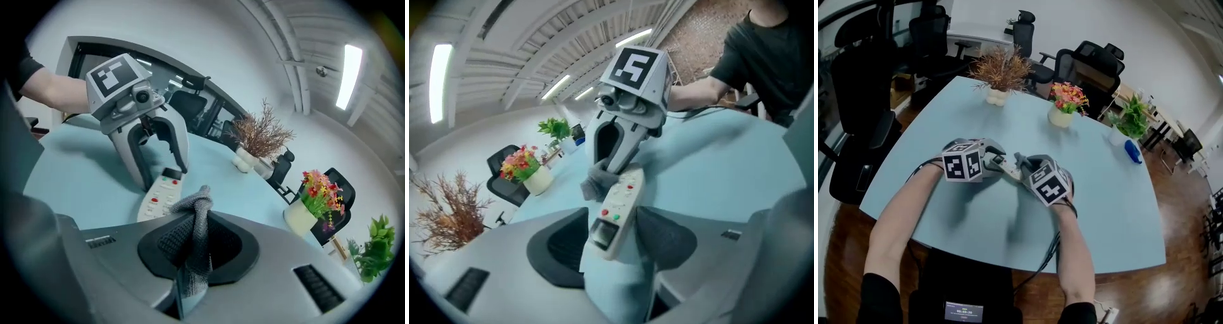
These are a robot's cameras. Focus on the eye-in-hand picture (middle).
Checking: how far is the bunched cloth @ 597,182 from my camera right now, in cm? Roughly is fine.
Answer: 17 centimetres
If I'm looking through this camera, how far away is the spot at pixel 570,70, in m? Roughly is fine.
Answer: 3.23 metres
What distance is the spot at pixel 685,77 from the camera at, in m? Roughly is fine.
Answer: 3.34 metres
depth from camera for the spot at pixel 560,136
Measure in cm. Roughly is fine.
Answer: 69 centimetres
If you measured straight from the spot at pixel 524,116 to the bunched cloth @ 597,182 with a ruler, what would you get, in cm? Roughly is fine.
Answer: 465 centimetres
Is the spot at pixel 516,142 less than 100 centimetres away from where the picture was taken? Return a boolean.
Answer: false
